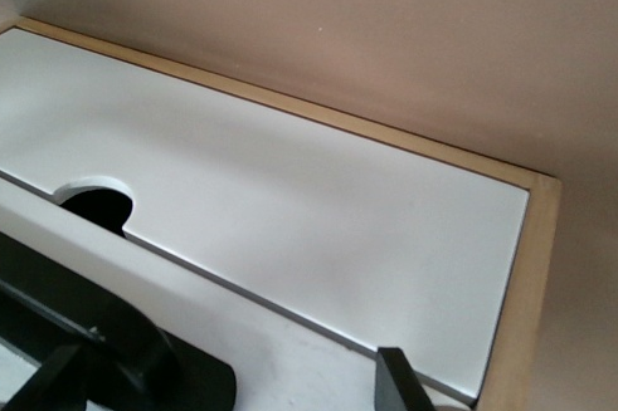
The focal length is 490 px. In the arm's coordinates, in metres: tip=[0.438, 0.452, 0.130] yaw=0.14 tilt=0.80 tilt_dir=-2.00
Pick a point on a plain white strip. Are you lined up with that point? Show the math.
Plain white strip: at (300, 192)
Spot straight below the gripper: (367, 139)
Error right in the picture: about -0.010 m
Error up in the picture: about 0.010 m, ignoring height (the point only appears below the landing spot because of the viewpoint)
Picture right, in the arm's axes = (cos(yaw), sin(yaw)) = (cos(0.14), sin(0.14)) = (0.990, 0.140)
Picture up, in the arm's axes = (-sin(yaw), cos(yaw)) = (-0.140, 0.990)
Move = error right * picture right + error up * picture up = -0.010 * (0.990, 0.140) + 0.010 * (-0.140, 0.990) = (-0.011, 0.009) m
Target = tip + move = (0.438, 0.452) + (-0.011, 0.009) = (0.427, 0.461) m
Length of the move = sqrt((-0.011)^2 + 0.009^2) = 0.014 m
Lined up (within 0.02 m)? 0.014 < 0.02, so yes
